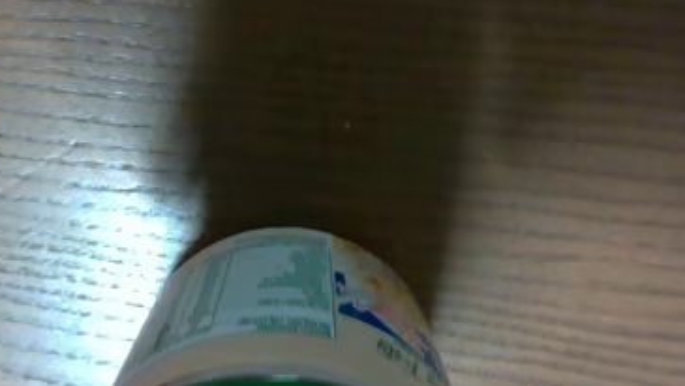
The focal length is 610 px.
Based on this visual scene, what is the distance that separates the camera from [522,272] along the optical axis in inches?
5.73

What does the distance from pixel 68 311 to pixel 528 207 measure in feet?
0.363

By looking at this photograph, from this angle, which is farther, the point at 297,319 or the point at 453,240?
the point at 453,240

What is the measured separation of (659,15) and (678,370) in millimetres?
82

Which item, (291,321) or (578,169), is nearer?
(291,321)

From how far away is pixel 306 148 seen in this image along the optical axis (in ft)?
0.438

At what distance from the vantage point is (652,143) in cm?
13.8

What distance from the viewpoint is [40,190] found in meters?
0.132

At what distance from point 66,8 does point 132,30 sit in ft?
0.047

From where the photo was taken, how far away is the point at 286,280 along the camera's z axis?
0.106 meters

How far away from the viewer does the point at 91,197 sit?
133 millimetres

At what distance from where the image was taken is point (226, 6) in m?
0.124

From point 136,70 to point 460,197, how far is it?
0.075 metres

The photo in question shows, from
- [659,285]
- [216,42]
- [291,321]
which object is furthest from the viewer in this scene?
[659,285]

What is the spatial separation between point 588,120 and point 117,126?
0.099 metres

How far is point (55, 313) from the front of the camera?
142 millimetres

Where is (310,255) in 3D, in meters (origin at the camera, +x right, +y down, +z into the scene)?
(-0.006, 0.012, 0.118)

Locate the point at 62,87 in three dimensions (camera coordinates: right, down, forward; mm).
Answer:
(-60, -23, 125)

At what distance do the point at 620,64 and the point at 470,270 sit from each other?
0.168 feet

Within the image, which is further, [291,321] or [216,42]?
[216,42]

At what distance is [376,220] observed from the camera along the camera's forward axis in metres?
0.140

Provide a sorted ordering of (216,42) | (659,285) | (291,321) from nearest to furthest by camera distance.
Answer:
(291,321), (216,42), (659,285)

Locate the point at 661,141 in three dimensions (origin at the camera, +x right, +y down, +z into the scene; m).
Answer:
(0.064, -0.010, 0.138)
